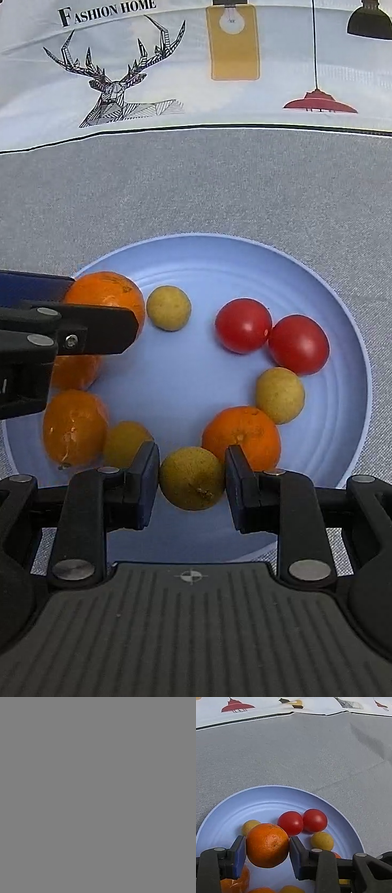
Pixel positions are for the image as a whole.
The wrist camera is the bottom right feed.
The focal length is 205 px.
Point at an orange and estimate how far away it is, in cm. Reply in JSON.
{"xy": [267, 845], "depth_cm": 14.1}
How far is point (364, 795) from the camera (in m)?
0.33
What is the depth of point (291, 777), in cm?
32.6
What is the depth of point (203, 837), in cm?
21.1
